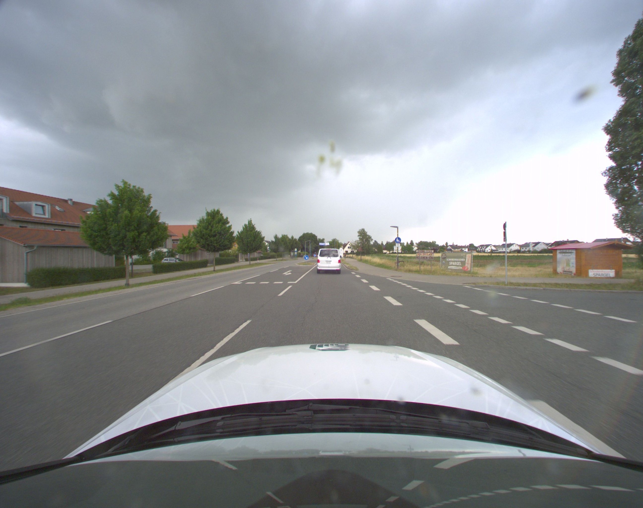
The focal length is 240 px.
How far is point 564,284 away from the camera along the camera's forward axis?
12035 mm

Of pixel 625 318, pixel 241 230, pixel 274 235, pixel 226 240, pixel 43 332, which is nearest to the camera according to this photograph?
pixel 43 332

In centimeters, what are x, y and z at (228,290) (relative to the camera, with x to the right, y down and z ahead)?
(-426, 161, 1047)

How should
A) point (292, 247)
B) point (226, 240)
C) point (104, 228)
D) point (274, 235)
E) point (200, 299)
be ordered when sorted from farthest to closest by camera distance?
point (292, 247), point (274, 235), point (226, 240), point (104, 228), point (200, 299)

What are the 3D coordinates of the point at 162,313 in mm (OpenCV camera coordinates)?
(-4389, 1603, 6448)

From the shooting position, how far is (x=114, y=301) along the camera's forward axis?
847 cm

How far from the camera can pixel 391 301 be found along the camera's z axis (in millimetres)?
7428

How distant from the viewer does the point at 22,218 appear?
26943 mm

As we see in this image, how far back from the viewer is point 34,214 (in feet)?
93.7

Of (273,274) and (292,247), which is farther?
(292,247)

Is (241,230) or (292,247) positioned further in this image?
(292,247)

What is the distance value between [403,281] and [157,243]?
15.9 m

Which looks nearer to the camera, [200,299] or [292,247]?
[200,299]

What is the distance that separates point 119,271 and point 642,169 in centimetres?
3462

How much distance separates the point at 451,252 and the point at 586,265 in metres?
8.42

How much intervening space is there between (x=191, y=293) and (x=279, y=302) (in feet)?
14.6

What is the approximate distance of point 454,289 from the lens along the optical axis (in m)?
10.7

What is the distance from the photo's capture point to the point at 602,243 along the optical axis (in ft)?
50.9

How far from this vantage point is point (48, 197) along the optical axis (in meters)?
34.2

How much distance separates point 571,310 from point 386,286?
6.02m

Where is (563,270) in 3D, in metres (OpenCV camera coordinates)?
(17.47, 1.33, 17.66)

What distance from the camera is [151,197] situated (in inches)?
648

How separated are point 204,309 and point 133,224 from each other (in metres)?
12.1
